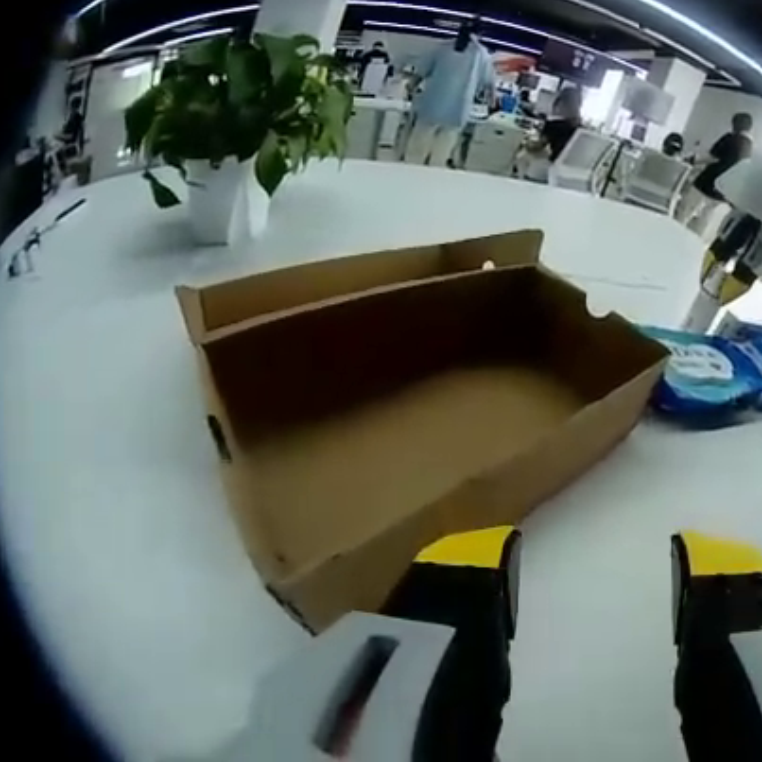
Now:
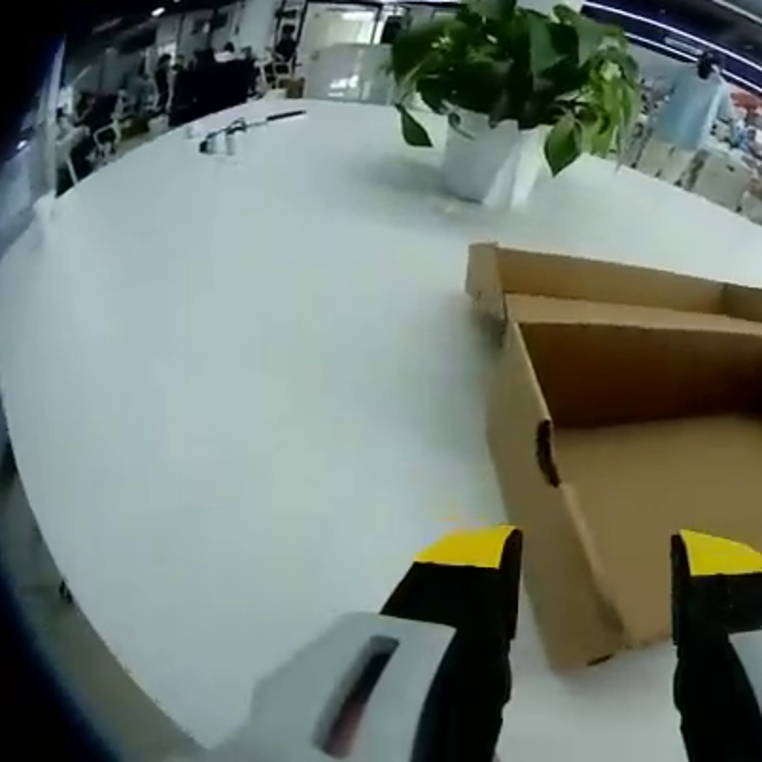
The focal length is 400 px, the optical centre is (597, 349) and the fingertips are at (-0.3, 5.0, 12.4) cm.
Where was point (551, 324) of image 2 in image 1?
[233, 333]
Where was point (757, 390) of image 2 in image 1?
[479, 334]
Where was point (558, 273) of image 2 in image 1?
[268, 288]
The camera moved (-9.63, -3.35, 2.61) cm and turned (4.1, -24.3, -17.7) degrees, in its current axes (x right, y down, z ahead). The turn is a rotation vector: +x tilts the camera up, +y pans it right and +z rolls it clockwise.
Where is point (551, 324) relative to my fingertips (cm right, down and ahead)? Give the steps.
Match in image 1: (233, 333)
Lens distortion: too large to triangulate
Depth ≈ 20.6 cm
Right of the camera = (x − centre x) × depth ÷ focal length = (551 − 597) × 20.6 ÷ 400 = -2.4 cm
Down from the camera = (y − centre y) × depth ÷ focal length = (324 − 349) × 20.6 ÷ 400 = -1.3 cm
Offset = (right, down, depth) − fingertips = (-2.4, -1.3, 20.6) − (-0.3, 5.0, 12.4) = (-2.1, -6.3, 8.2) cm
Between the fingers? no
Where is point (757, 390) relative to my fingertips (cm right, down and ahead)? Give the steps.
Match in image 1: (479, 334)
Lens distortion: too large to triangulate
Depth ≈ 33.4 cm
Right of the camera ≈ 14.2 cm
Down from the camera ≈ 3.6 cm
Offset = (right, down, depth) − fingertips = (14.2, 3.6, 33.4) − (-0.3, 5.0, 12.4) = (14.5, -1.4, 21.0) cm
Between the fingers? no
